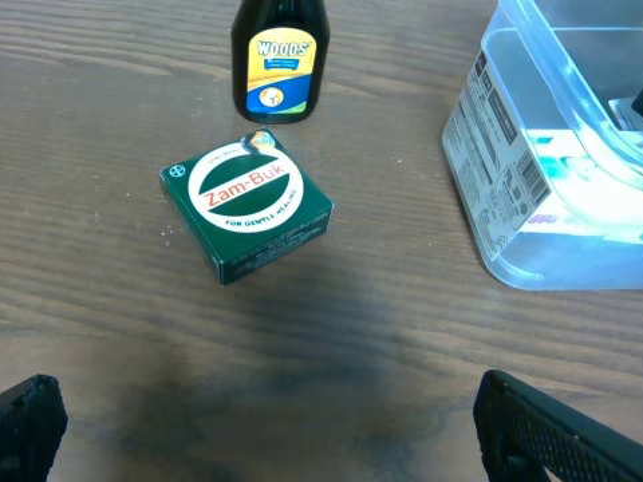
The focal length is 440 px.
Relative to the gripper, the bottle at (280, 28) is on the right.
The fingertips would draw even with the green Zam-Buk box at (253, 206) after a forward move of 4.9 inches.
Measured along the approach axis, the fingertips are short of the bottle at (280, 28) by 6.8 inches.
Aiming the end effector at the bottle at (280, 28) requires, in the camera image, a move up.
